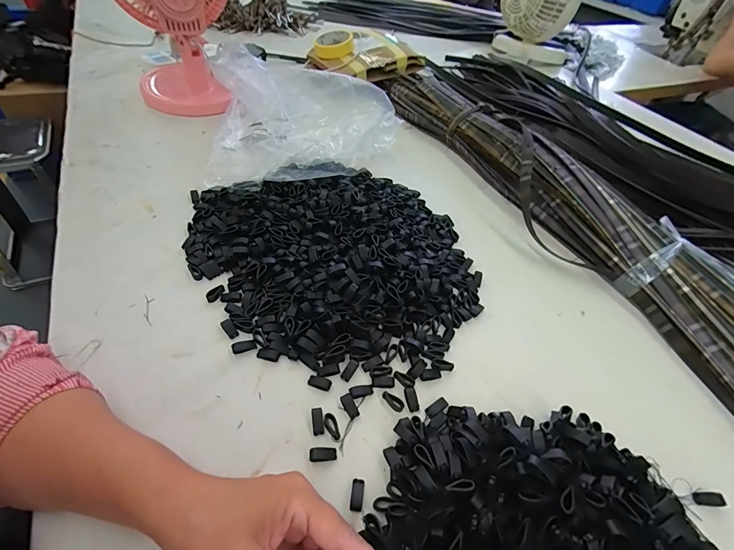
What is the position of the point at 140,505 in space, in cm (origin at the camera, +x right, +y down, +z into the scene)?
(-13.3, 13.6, 20.9)

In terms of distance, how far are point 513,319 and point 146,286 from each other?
0.44m

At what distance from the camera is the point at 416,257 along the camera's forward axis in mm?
477

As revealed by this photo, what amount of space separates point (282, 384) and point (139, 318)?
0.17 meters

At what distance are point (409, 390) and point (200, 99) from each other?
665mm

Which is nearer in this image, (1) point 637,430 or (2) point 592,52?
(1) point 637,430

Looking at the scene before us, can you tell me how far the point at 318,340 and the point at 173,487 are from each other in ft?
0.59

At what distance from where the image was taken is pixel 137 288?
406mm

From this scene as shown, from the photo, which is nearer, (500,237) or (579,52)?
(500,237)

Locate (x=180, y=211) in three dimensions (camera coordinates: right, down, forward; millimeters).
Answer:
(-257, -88, 492)

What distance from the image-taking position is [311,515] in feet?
0.71

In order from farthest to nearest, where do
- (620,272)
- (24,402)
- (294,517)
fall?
(620,272) > (24,402) > (294,517)

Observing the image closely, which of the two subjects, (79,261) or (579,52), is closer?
(79,261)

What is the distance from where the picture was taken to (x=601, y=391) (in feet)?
1.28

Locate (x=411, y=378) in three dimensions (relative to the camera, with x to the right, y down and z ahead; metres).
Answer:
(0.045, 0.107, 0.366)

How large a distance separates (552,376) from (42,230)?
6.060 ft

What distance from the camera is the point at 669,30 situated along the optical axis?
4.327 feet

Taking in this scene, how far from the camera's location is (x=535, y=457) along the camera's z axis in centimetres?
28.1

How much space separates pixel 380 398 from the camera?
35.5 centimetres

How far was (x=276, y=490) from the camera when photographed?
0.22 m

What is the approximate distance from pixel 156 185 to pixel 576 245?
2.053ft

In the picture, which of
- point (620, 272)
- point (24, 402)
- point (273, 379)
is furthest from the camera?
point (620, 272)

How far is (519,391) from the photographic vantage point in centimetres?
38.4
